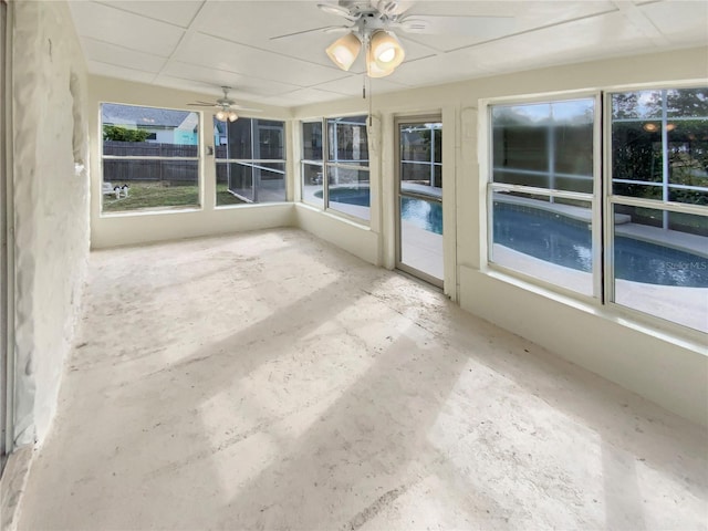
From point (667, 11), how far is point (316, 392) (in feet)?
9.06

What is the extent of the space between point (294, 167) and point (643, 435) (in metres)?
6.99

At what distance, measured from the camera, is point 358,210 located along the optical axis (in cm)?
655

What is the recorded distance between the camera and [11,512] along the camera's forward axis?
1.60 metres

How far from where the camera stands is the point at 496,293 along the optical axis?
3797 mm

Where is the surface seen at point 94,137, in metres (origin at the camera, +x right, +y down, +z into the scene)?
(-3.67, -1.81, 5.75)

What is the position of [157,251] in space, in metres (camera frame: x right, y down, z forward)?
(-2.94, -0.21, 6.08)

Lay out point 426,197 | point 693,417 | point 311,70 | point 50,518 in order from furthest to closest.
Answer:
point 426,197 → point 311,70 → point 693,417 → point 50,518

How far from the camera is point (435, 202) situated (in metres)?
4.78

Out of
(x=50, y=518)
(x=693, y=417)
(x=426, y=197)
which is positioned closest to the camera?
(x=50, y=518)

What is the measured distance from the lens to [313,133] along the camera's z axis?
7418 millimetres

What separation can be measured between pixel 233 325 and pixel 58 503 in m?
1.98

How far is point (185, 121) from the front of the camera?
698 cm

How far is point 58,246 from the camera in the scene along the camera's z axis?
2553 millimetres

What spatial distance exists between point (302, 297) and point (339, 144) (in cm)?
333

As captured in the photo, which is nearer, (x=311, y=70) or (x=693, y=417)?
(x=693, y=417)

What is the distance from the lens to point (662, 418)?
2441 millimetres

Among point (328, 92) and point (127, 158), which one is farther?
point (127, 158)

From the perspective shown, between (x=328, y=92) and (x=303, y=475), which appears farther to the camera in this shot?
(x=328, y=92)

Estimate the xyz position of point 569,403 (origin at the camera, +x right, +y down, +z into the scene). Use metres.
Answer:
(1.36, 0.87, 2.57)

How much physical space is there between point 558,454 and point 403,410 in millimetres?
841

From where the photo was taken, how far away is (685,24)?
6.81 ft

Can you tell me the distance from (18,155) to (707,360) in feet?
12.2
